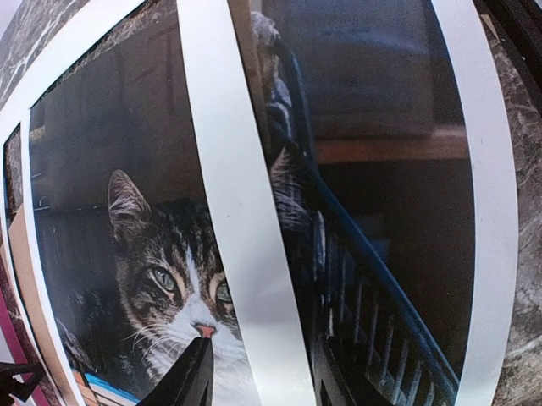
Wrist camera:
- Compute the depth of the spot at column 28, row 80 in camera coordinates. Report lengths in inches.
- about 7.4 in
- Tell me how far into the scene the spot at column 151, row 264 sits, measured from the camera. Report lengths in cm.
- about 12.6 cm
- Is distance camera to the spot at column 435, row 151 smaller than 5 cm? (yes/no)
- no
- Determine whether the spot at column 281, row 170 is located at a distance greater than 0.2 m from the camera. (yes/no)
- no
